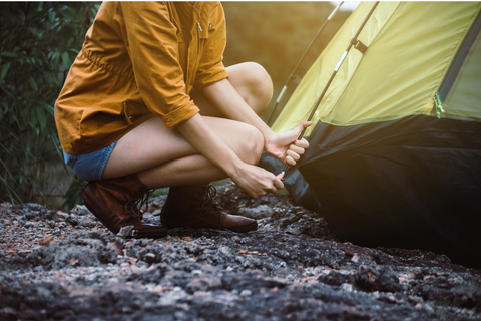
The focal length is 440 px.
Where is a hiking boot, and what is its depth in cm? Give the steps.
Pixel: (200, 210)
Endpoints: (165, 201), (257, 225)
Apparent size = sqrt((257 - 165)^2 + (225 - 201)^2) = 95 px
True size ≈ 26.0 cm
Depth = focal length * true size / apparent size = 440 * 26.0 / 95 = 120.4 cm
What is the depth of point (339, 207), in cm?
125.0
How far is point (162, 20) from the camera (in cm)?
96.8
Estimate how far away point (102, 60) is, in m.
1.032
